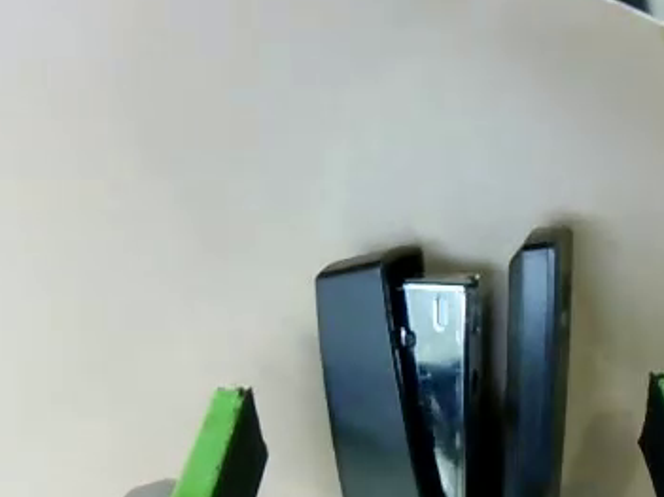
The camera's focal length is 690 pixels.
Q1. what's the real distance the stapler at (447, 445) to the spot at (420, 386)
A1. 0.014 m

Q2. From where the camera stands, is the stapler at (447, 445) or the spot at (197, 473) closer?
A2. the spot at (197, 473)

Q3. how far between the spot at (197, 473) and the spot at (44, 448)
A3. 0.138 m

